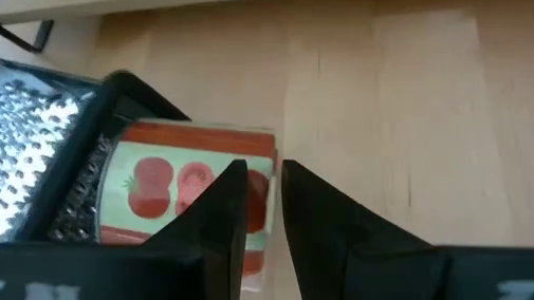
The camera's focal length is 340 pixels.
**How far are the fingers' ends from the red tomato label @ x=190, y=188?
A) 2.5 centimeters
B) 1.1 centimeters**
A

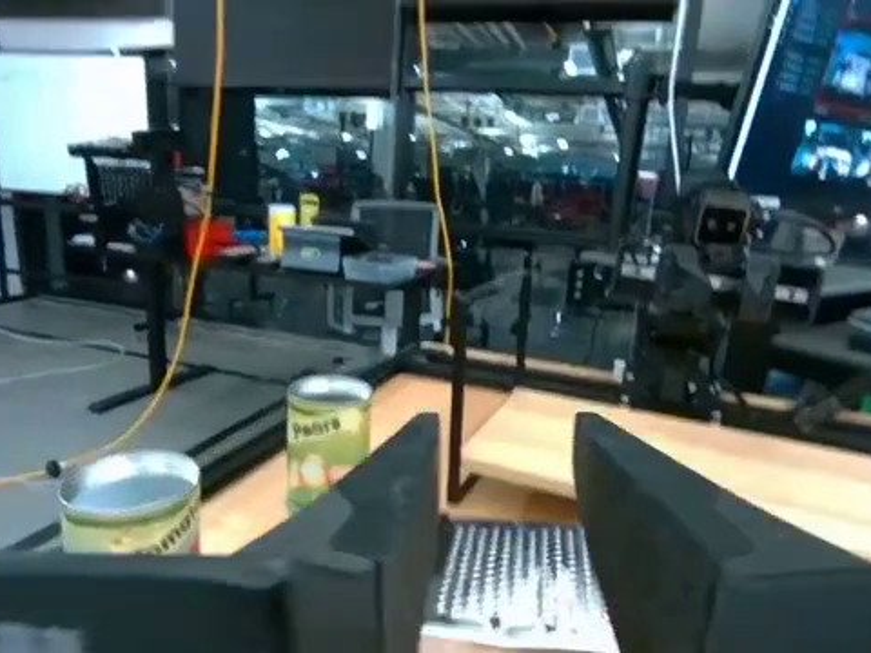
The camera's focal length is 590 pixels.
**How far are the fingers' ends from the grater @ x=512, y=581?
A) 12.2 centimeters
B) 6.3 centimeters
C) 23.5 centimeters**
C

